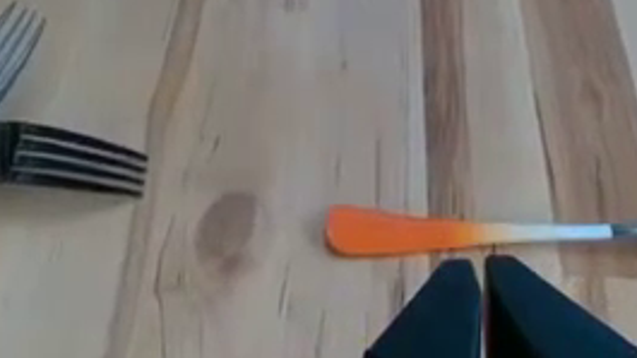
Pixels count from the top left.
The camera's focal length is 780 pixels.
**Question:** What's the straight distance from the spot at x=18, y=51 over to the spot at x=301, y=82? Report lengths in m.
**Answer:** ~0.103 metres

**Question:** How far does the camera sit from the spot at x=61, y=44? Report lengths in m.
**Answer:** ~0.302 metres

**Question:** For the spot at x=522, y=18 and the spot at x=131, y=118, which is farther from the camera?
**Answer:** the spot at x=522, y=18

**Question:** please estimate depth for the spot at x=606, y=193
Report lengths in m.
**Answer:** ~0.274 metres

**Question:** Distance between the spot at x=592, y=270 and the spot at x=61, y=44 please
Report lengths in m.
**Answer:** ~0.209 metres

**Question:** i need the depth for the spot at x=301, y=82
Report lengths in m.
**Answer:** ~0.297 metres

